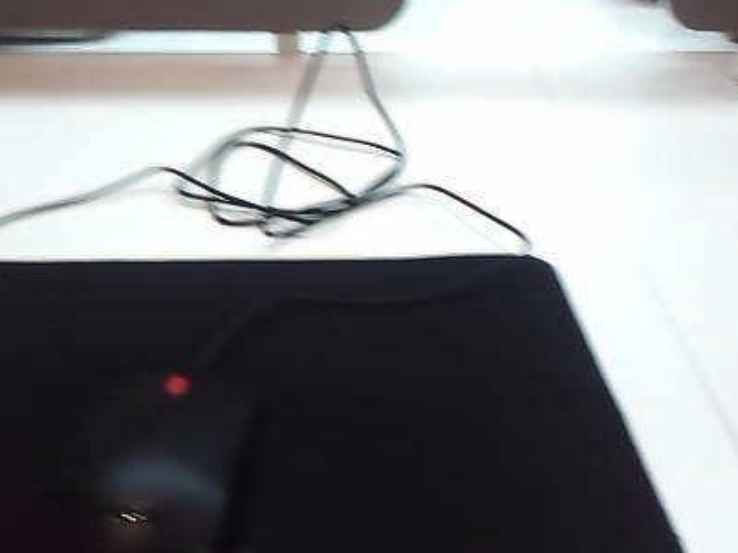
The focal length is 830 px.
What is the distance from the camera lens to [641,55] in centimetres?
70.5

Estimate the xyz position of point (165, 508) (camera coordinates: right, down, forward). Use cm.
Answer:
(-6.2, 7.1, 25.3)

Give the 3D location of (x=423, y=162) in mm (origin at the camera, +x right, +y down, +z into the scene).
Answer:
(34, -72, 527)

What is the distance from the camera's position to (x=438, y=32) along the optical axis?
758 mm

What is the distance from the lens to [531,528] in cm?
28.3

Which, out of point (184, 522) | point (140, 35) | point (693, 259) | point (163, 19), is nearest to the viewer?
point (184, 522)

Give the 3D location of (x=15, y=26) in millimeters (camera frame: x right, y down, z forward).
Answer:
(-298, -211, 681)

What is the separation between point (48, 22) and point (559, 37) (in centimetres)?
44.1

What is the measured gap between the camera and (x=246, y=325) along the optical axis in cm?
37.1

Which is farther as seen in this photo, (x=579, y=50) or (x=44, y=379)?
(x=579, y=50)

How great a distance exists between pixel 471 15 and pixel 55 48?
387 mm

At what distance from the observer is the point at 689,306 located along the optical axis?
1.309ft

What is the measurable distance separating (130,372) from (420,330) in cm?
12.7

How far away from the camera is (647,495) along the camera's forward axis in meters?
0.30

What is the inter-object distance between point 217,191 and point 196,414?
0.697 ft

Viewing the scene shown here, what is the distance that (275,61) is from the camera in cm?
69.1

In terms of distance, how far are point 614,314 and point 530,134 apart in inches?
8.10

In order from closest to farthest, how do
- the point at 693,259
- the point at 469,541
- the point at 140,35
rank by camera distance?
1. the point at 469,541
2. the point at 693,259
3. the point at 140,35

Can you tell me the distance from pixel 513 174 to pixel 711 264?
129mm

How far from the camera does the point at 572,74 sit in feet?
2.18

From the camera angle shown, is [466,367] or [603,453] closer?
[603,453]

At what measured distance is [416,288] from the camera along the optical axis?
1.314 feet
